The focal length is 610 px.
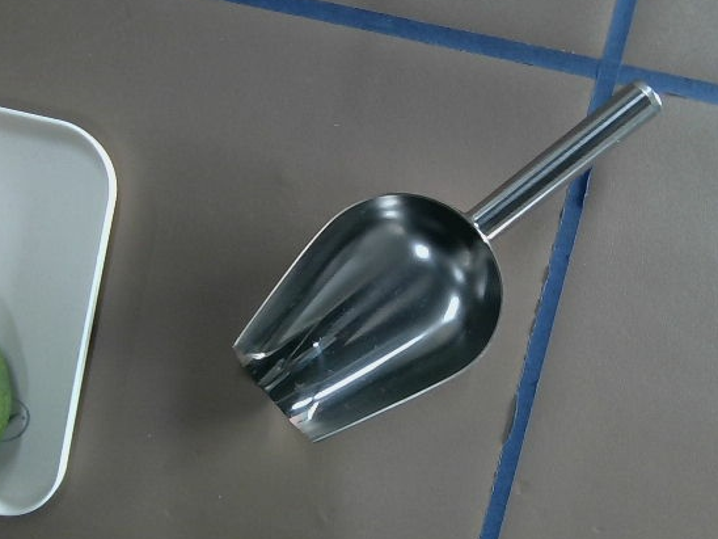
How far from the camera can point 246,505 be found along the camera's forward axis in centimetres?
34.7

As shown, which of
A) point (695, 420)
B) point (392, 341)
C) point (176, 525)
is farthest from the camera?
point (176, 525)

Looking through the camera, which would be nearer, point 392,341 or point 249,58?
point 392,341

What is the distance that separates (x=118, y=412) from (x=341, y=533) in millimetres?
145

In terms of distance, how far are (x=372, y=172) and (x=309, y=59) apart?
68 millimetres

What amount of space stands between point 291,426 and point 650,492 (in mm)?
204

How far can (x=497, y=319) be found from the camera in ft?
0.937

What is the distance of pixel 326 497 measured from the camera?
344 mm

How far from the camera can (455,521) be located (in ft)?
1.117

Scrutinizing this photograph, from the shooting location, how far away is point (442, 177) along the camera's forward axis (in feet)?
1.070

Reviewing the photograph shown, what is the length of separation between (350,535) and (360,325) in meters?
0.130

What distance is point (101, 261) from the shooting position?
1.099ft

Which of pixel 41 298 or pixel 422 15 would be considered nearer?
pixel 422 15

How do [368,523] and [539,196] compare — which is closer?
[539,196]

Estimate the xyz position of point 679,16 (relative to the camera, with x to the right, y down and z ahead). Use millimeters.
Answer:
(165, -130, 312)

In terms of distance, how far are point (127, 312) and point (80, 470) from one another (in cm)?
9.8

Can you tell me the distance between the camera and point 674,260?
0.321m

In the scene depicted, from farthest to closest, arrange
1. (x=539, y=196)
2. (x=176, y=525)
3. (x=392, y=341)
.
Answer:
1. (x=176, y=525)
2. (x=392, y=341)
3. (x=539, y=196)

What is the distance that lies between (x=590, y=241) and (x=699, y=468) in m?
0.140

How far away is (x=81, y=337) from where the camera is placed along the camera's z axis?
1.115 feet

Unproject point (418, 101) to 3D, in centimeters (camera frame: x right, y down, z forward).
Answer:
(3.2, -8.9, 32.4)

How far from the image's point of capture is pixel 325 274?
0.998 feet

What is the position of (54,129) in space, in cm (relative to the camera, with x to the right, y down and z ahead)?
(-16.4, -7.6, 33.1)
